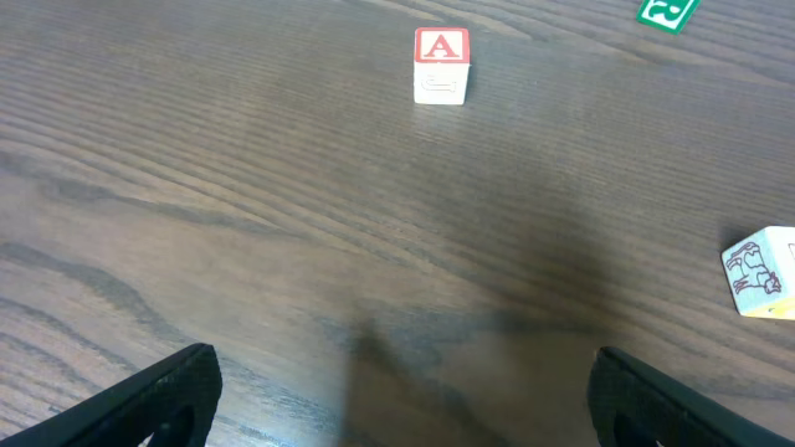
**Check whether the end effector's approach axis comes within 2 inches of the block at (440,42).**
Nope

**Would the gripper still be short of the block at (440,42) after advancing 10 inches in the direction it points?**
Nope

